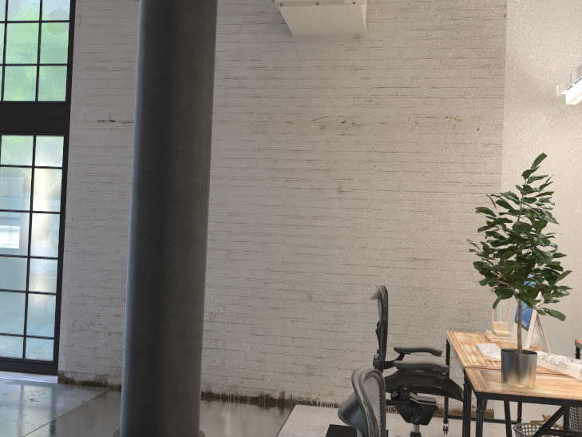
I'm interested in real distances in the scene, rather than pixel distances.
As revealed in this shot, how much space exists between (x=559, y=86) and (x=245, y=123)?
2.40 metres

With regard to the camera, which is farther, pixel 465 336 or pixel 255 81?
pixel 255 81

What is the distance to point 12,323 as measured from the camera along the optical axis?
6.49 m

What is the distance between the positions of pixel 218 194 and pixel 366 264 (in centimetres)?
135

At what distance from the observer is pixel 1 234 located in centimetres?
653

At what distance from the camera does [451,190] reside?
562 centimetres

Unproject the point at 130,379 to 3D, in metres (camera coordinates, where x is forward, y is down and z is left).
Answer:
(4.54, 1.04, 1.04)

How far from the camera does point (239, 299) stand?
231 inches

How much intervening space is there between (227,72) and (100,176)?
4.65 feet

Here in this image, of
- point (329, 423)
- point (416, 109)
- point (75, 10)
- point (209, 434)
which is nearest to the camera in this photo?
point (209, 434)

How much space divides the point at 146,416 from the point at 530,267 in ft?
8.33

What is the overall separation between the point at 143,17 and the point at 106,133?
169 cm

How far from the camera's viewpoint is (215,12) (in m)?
4.72

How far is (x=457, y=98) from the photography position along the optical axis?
5.63m

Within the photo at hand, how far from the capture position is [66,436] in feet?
15.1

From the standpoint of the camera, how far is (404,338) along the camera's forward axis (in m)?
5.66

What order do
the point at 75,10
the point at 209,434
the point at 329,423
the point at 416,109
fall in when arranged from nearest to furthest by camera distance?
the point at 209,434 → the point at 329,423 → the point at 416,109 → the point at 75,10

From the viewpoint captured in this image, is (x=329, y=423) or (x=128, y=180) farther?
(x=128, y=180)

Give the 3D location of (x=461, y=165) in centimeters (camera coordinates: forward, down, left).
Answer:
(562, -41, -133)

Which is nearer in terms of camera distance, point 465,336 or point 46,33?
point 465,336

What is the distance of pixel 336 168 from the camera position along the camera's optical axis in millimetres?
5759

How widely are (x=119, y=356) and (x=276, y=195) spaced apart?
6.34ft

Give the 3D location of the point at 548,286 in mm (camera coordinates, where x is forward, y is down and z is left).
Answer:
(3270, 305, -1158)
